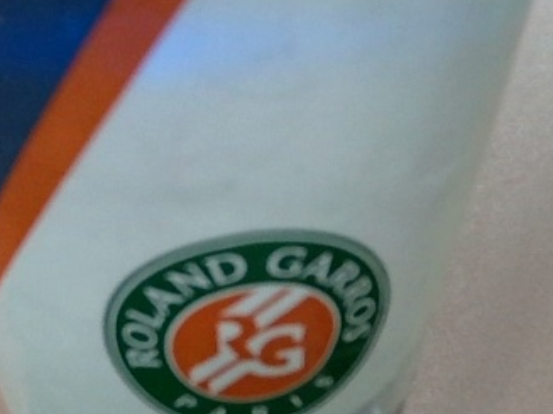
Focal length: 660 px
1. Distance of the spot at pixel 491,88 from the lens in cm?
7.7 cm
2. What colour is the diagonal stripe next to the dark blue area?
Orange
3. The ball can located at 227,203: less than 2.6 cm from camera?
no
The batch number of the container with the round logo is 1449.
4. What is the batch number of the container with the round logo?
Its batch number is 1449.
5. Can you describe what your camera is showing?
A slightly blurry close-up of a pale, shiny container with a green and orange Roland Garros logo, with orange and blue bands at the upper left, against a plain light surface.
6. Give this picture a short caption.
Close-up of a Roland Garros branded container
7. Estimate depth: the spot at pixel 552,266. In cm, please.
23.9 cm
